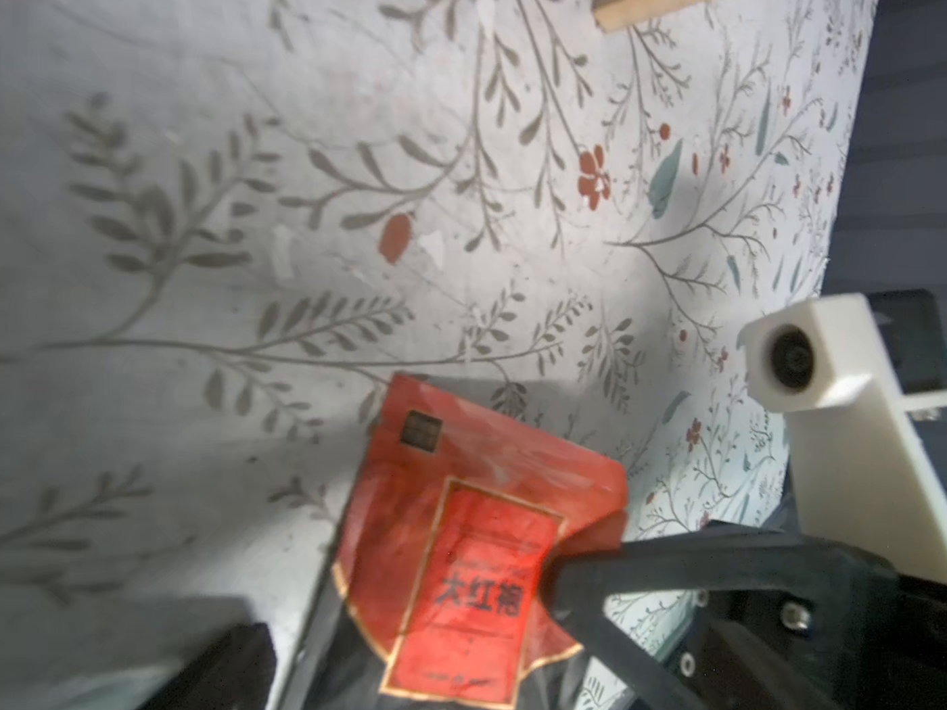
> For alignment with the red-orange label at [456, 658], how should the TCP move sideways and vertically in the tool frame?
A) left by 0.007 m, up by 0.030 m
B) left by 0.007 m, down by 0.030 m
B) left by 0.007 m, down by 0.030 m
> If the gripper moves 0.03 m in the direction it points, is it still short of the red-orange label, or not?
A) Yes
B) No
B) No
